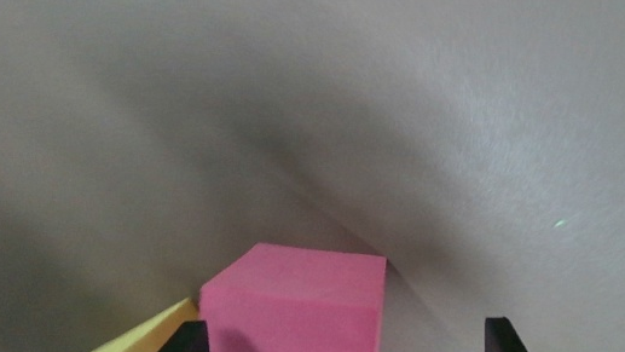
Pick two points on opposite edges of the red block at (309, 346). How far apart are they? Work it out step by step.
True size ≈ 5.5 cm
Opposite edges: (209, 342), (377, 350)
Apparent size = √((377 − 209)² + (350 − 342)²) = 168 px
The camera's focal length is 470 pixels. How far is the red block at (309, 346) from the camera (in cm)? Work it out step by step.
Distance from the camera = focal length × true size ÷ apparent size = 470 × 5.5 ÷ 168 = 15.4 cm
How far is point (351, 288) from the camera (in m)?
0.17
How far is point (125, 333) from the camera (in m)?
0.21
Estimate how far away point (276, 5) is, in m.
0.20
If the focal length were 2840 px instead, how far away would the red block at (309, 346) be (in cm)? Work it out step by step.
Distance from the camera = focal length × true size ÷ apparent size = 2840 × 5.5 ÷ 168 = 93.0 cm
